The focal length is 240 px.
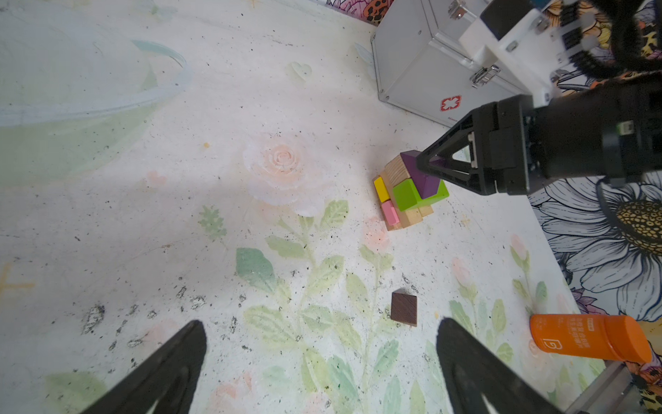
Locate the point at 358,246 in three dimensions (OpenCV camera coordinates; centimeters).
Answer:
(3.4, 4.6, 30.6)

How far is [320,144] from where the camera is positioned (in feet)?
1.087

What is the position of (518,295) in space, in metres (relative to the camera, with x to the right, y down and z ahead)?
(0.315, 0.138, 0.420)

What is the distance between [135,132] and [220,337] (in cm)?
20.2

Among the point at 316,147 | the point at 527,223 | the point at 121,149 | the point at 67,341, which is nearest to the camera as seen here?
the point at 67,341

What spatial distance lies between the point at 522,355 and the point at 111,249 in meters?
0.531

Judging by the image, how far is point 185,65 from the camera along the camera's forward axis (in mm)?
278

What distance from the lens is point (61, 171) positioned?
19.4 cm

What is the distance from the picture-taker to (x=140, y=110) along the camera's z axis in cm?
23.8

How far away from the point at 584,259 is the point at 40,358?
2.753 feet

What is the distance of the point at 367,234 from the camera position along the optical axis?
0.318m

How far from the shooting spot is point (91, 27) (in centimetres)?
24.2

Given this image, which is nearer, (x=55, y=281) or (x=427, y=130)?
(x=55, y=281)

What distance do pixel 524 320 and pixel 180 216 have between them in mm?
520

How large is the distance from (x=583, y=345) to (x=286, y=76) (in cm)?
54.8

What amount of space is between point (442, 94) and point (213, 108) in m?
0.372

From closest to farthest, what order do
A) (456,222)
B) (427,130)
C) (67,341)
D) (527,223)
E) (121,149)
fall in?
(67,341) < (121,149) < (456,222) < (427,130) < (527,223)

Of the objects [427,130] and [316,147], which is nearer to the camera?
[316,147]

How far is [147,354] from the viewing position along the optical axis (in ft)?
0.608

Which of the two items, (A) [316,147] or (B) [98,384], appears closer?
(B) [98,384]

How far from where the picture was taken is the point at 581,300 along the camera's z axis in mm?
551

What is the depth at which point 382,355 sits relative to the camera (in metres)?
0.274

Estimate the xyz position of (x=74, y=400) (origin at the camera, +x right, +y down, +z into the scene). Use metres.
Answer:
(-0.175, 0.123, 0.161)
